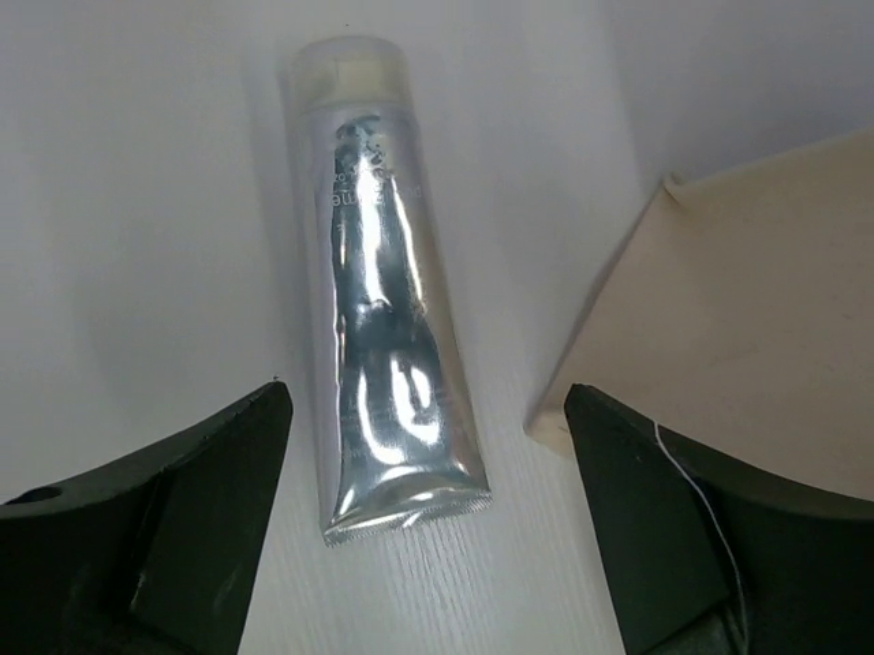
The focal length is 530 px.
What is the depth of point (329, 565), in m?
0.229
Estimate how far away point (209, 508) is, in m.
0.098
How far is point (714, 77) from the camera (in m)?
0.281
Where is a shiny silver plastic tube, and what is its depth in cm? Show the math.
Position in the image: (396, 430)
Edges: (313, 45), (408, 525)
Apparent size = √((408 − 313)² + (525 − 45)²) = 489 px
Actual size ≈ 20.0 cm
Depth = focal length × actual size / apparent size = 530 × 20.0 / 489 = 21.7 cm
